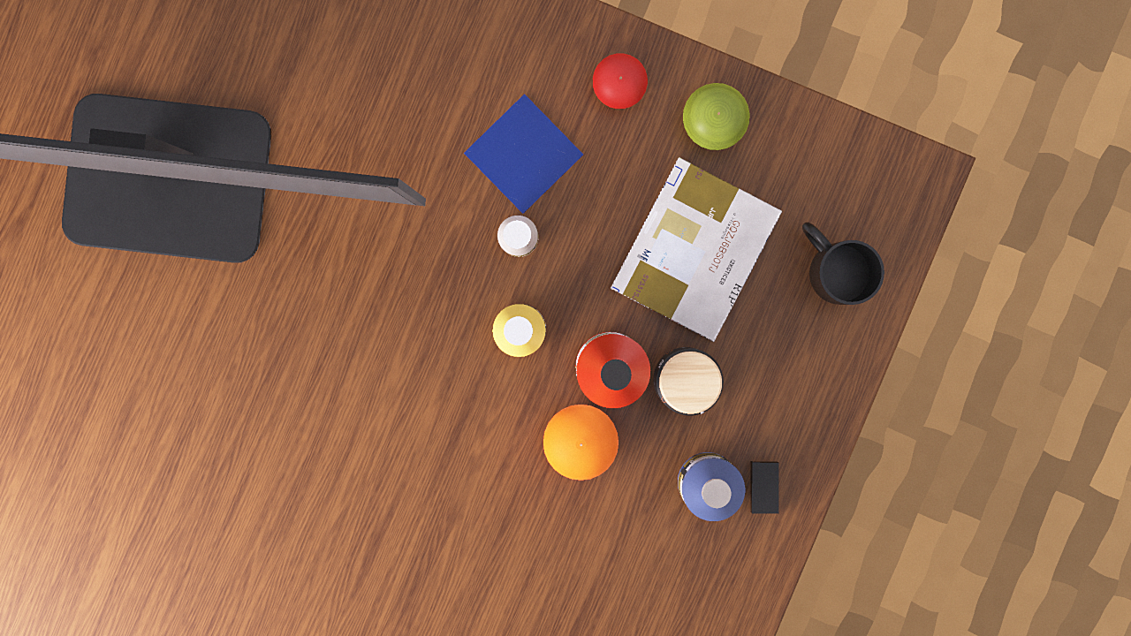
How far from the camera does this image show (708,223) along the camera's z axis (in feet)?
7.79

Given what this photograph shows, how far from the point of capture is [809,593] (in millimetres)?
3130

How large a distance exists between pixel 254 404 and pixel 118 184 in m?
0.29

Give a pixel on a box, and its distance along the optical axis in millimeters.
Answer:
[696, 249], 2375 millimeters

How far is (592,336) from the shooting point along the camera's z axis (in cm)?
238.6

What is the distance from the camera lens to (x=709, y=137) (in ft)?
7.69

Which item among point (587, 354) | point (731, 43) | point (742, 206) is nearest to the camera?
point (587, 354)

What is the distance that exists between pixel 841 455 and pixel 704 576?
204mm

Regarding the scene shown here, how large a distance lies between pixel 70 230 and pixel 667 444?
70.4 centimetres

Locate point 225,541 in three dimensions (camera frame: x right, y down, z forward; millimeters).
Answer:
(-379, 250, 2404)

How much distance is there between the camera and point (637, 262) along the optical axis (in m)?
2.38

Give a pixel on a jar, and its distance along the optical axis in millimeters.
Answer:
[688,381], 2296 millimeters

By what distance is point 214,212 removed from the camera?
2.39 metres

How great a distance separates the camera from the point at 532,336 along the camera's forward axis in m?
2.28

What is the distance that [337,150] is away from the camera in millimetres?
2401

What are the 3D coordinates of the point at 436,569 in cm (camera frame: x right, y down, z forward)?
(-14.3, 28.0, 240.5)

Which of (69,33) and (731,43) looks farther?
(731,43)

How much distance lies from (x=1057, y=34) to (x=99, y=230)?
57.65 inches

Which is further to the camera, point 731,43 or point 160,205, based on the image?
point 731,43
